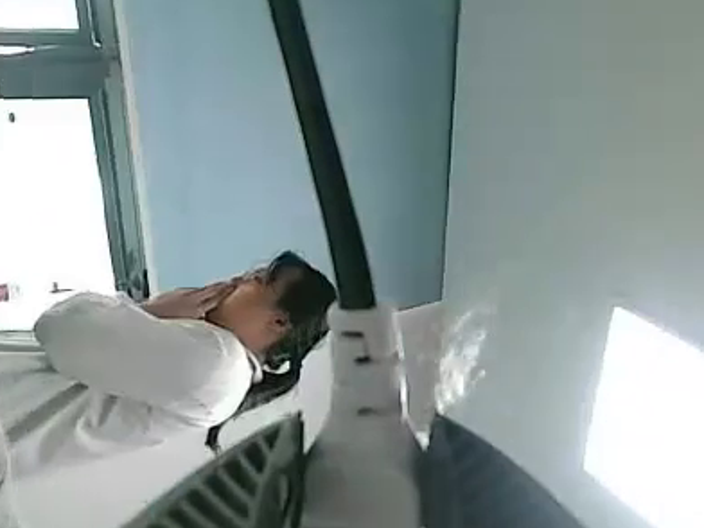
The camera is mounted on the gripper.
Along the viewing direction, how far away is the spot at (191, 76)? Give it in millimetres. roughly 2273 mm
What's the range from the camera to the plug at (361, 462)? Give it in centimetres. roughly 12.5 cm
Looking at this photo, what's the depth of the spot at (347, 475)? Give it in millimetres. roughly 124 mm
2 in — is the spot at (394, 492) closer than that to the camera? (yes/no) no
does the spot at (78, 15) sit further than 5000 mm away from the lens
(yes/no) no
